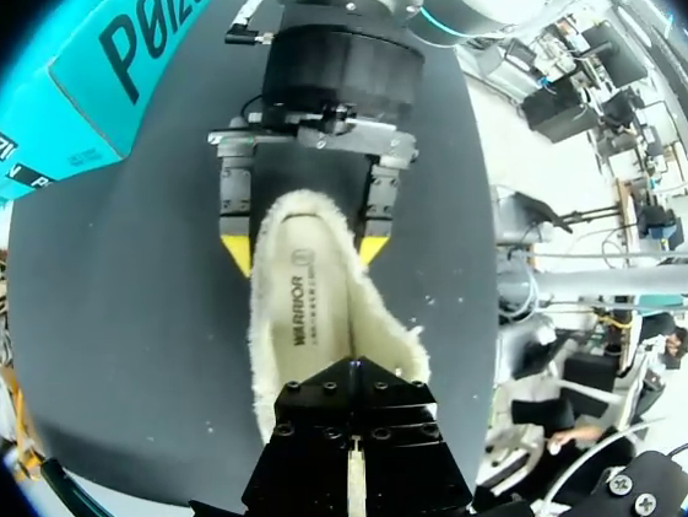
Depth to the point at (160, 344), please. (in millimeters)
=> Around 172 mm.
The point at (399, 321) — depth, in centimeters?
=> 23.5 cm or so.
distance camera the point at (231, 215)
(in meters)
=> Roughly 0.158 m from the viewpoint.
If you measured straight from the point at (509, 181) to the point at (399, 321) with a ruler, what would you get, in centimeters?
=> About 158.3 cm apart.
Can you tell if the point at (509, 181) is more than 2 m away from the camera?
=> nope
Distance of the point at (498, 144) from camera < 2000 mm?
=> yep
